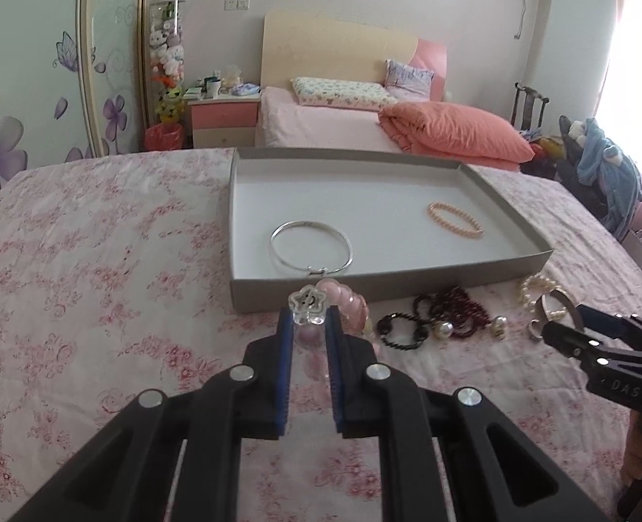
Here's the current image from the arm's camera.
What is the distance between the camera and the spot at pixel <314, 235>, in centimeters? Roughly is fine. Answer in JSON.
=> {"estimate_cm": 27}
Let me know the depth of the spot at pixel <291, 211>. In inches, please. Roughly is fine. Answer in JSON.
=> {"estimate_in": 11}
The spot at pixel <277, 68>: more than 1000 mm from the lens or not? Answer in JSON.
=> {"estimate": true}
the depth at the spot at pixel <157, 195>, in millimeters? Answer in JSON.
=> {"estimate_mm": 289}
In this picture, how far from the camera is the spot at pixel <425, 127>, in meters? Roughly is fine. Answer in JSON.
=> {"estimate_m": 1.07}
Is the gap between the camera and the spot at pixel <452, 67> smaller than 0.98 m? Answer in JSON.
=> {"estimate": false}
